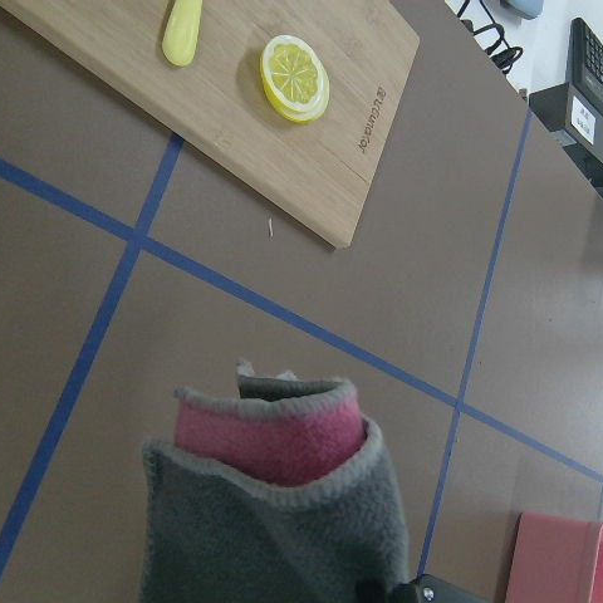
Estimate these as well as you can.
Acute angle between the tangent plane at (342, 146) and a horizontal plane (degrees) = 0
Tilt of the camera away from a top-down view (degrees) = 39
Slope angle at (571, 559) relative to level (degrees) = 86
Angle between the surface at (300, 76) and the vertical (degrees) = 87
